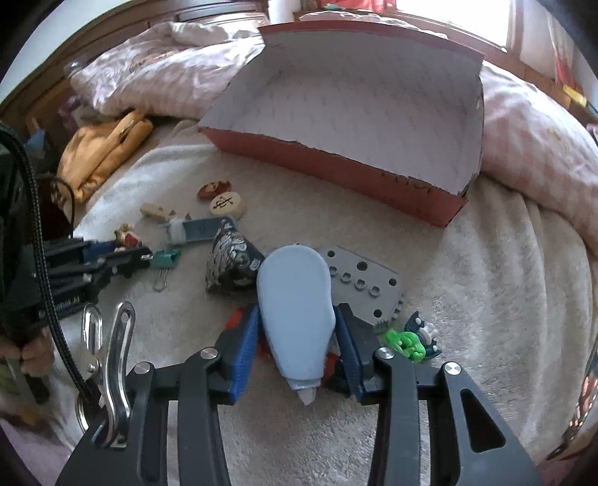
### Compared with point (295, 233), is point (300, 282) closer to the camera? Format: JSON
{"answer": true}

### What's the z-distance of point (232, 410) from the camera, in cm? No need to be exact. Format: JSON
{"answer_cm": 11}

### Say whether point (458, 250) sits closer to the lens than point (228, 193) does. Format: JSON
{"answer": true}

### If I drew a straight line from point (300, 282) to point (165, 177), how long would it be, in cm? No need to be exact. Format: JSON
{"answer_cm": 24}

